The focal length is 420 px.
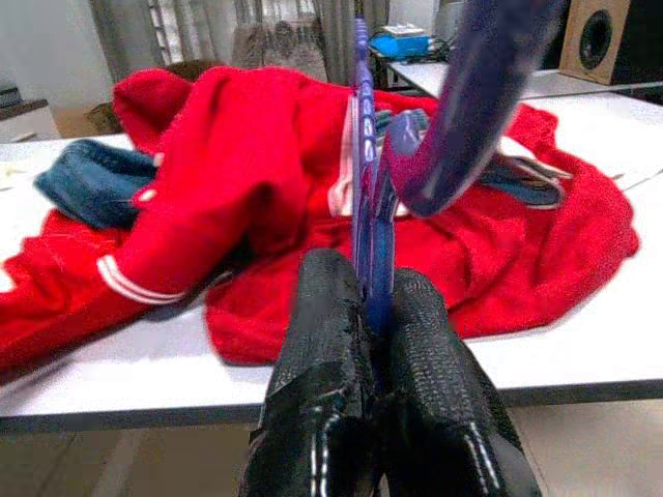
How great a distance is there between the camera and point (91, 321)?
10.08 inches

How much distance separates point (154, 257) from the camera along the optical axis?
0.246 m

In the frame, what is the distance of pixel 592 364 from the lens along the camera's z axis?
0.708ft

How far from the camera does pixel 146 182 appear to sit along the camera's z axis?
34.2 cm

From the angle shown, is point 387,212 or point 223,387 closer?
point 387,212

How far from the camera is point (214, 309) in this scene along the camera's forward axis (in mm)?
252

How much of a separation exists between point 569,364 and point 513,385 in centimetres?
3.4

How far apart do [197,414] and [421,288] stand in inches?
7.13

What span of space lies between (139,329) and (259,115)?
0.169 metres

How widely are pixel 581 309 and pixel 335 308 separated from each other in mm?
236

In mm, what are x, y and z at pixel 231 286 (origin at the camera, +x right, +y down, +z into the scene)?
(-63, 27, 267)

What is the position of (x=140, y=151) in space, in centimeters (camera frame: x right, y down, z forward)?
(-17.4, -8.4, 38.4)

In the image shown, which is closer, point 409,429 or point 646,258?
point 409,429

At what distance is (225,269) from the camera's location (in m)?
0.297

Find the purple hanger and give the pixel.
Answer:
(365,197)

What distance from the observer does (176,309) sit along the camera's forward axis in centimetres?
28.6

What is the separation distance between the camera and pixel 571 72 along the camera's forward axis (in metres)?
0.934

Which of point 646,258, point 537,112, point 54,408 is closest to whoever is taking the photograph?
point 54,408
